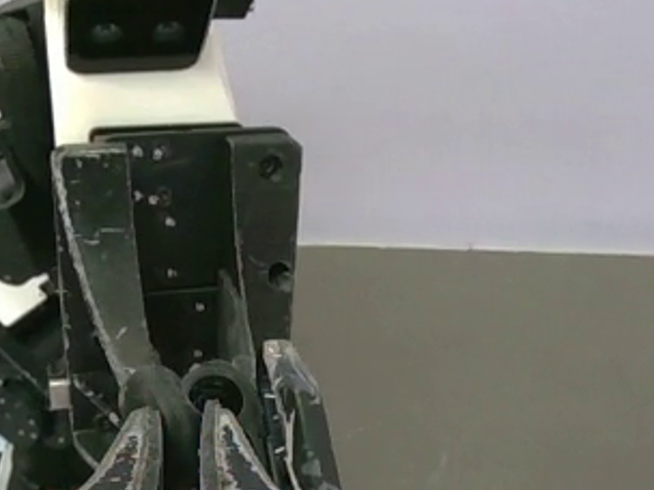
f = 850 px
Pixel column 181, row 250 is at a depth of 26.1 cm.
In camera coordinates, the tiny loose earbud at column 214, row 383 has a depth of 22.4 cm.
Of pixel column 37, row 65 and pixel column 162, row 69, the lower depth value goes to pixel column 162, row 69.
